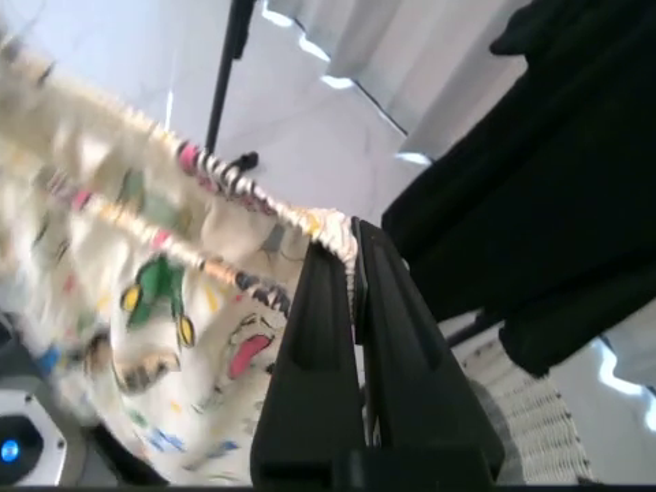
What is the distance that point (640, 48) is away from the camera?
45.6 centimetres

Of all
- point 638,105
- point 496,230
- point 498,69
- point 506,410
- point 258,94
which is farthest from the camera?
point 258,94

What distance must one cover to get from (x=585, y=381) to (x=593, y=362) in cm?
7.9

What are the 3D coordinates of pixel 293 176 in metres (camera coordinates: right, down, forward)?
(-0.109, -0.215, 1.375)

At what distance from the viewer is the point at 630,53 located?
464 millimetres

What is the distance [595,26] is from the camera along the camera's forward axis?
50.4 cm

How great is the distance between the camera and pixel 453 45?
1.262m

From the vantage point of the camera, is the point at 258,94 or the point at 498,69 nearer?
the point at 498,69

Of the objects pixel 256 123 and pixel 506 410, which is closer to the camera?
pixel 506 410

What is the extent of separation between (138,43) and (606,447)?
189.3 cm

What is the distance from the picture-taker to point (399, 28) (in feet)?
4.427

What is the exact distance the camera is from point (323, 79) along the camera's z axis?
1615mm

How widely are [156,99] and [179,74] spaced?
137mm

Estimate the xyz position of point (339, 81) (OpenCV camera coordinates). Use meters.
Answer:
(0.041, -0.599, 1.610)

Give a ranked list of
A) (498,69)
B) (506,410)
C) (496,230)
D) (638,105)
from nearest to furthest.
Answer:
(638,105) < (496,230) < (506,410) < (498,69)

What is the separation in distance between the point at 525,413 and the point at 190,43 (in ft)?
4.740

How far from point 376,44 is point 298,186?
1.791ft

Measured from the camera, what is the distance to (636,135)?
0.469m

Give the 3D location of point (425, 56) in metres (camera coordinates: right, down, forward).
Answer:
(0.293, -0.569, 1.338)

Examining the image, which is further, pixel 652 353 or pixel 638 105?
pixel 652 353

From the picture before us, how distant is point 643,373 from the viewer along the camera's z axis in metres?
1.341

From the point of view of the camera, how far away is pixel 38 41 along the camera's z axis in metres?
1.272

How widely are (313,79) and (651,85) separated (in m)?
1.289
